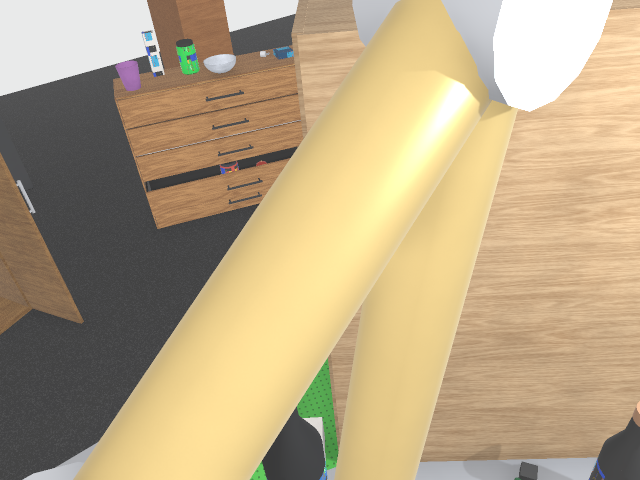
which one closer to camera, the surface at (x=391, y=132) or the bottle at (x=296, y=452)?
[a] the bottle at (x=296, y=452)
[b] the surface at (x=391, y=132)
[b]
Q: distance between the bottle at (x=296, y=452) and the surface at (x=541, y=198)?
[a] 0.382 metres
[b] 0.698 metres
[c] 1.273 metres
[a]
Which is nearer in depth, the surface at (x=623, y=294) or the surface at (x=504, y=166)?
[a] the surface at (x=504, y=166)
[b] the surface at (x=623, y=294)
[a]
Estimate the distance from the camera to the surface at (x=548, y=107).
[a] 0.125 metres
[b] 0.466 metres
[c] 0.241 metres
[b]
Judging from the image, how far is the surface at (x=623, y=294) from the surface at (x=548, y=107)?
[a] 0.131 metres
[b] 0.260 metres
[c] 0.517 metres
[b]
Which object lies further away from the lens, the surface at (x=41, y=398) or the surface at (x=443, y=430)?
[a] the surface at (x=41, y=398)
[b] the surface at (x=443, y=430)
[a]
